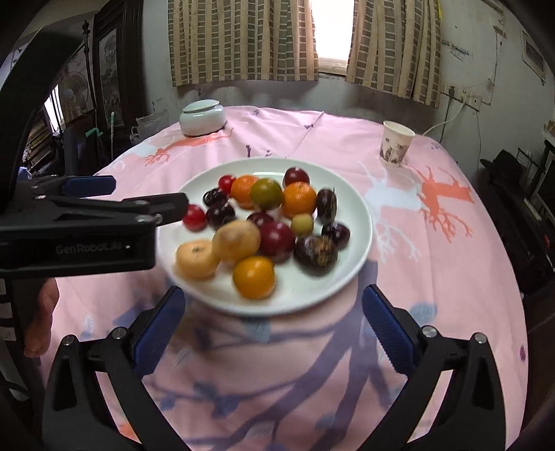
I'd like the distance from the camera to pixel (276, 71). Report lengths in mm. Approx. 863 mm
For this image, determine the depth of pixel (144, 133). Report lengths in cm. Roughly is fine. Approx. 97 cm
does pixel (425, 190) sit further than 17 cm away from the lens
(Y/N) Y
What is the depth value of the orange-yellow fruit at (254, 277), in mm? Approx. 175 mm
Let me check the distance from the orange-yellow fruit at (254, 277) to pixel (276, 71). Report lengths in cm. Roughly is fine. Approx. 107 cm
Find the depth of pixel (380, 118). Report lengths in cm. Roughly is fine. Approx. 92 cm
